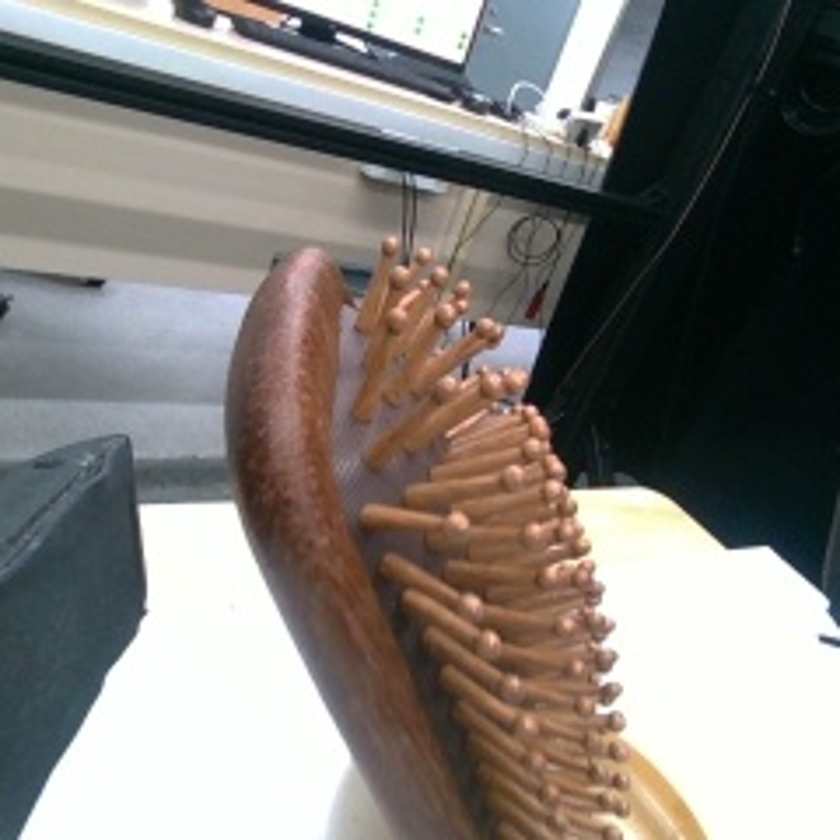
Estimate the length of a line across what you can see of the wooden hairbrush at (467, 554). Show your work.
Actual size: about 3.5 cm
Edge pixels: (288, 622), (573, 515)
Apparent size = sqrt((573 - 288)^2 + (622 - 515)^2) = 304 px
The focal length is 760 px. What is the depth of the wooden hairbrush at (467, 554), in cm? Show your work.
Distance = focal length * actual size / apparent size = 760 * 3.5 / 304 = 8.8 cm
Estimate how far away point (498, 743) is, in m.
0.096
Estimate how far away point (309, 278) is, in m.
0.096
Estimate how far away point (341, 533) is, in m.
0.083
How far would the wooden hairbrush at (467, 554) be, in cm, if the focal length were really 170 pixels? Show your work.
Distance = focal length * actual size / apparent size = 170 * 3.5 / 304 = 2.0 cm
